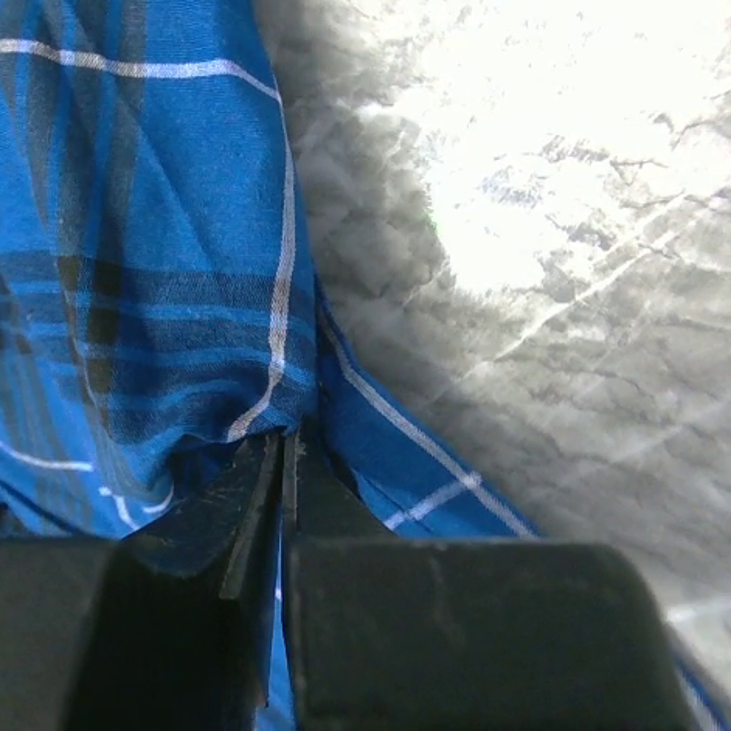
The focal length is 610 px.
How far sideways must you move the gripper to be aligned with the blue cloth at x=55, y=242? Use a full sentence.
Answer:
For the fingers to line up with the blue cloth at x=55, y=242, the hand should shift 5.2 centimeters left.
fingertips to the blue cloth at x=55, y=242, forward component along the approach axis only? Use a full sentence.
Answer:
The gripper's remaining advance to be level with the blue cloth at x=55, y=242 is 2.6 centimeters.
